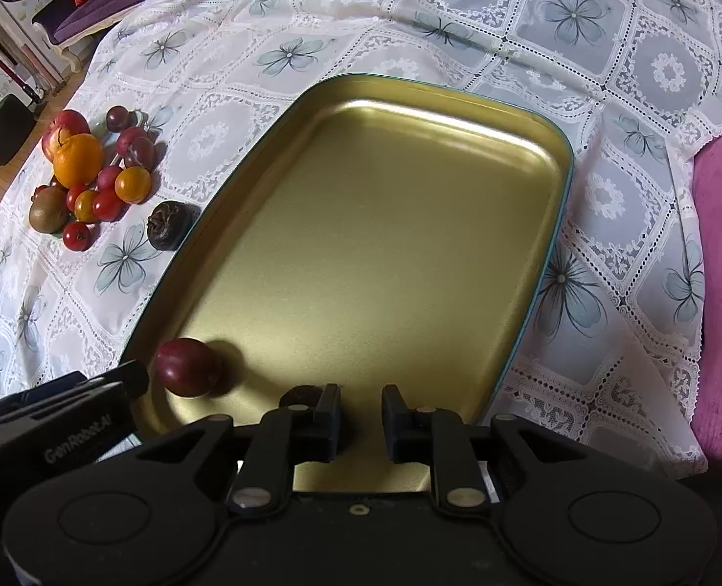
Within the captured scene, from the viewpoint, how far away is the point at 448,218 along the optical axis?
0.223 meters

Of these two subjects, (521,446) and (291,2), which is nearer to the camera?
(521,446)

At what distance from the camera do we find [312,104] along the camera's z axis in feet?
0.855

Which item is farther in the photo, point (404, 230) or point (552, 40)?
point (552, 40)

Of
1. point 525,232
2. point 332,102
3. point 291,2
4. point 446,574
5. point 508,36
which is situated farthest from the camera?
point 291,2

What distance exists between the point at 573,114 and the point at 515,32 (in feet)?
0.400

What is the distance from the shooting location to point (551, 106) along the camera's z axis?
285 millimetres

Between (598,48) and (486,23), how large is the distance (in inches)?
5.04

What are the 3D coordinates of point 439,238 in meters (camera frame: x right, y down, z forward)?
(0.049, -0.034, 0.220)

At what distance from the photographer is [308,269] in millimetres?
231

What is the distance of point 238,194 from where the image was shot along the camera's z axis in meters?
0.242

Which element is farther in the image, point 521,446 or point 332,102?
point 332,102

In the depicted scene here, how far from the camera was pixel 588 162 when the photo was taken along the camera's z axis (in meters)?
0.238

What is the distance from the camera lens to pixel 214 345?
0.735ft

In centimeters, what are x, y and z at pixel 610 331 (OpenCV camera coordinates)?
(15.3, 2.2, 18.5)

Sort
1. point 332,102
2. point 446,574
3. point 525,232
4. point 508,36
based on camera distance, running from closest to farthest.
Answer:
1. point 446,574
2. point 525,232
3. point 332,102
4. point 508,36

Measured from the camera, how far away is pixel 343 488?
0.181m

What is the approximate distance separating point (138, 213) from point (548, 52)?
0.453 meters

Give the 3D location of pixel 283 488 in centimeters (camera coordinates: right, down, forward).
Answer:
(-1.4, 3.6, 5.9)

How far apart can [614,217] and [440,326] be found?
0.180 metres

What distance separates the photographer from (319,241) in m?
0.236

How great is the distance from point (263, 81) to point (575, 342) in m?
0.352

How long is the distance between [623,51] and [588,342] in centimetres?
32.5
